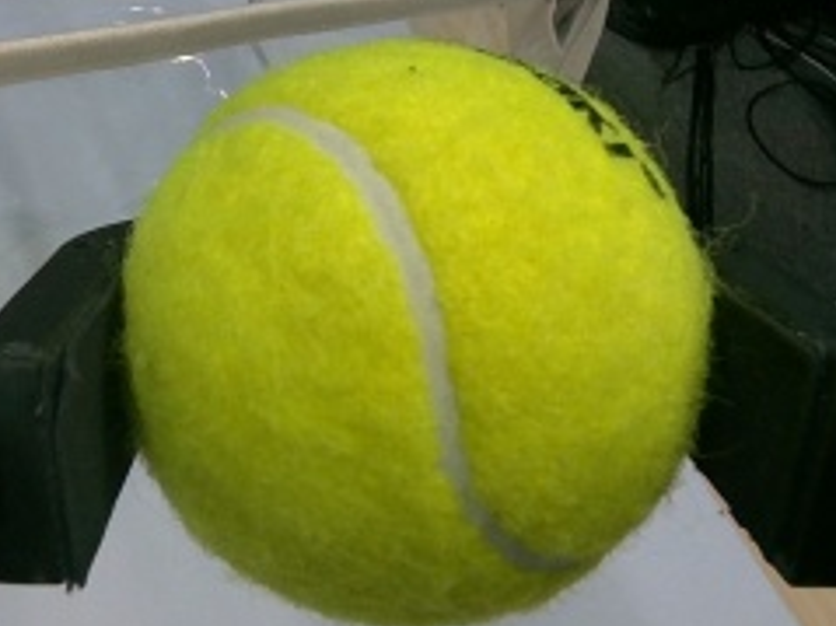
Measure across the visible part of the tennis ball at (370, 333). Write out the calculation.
Real size ≈ 5.8 cm
Edges: (127, 333), (708, 333)
Size in the image = 708 - 127 = 581 px
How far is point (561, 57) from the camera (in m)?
0.233
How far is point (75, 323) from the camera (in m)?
0.074
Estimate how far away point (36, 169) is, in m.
0.371
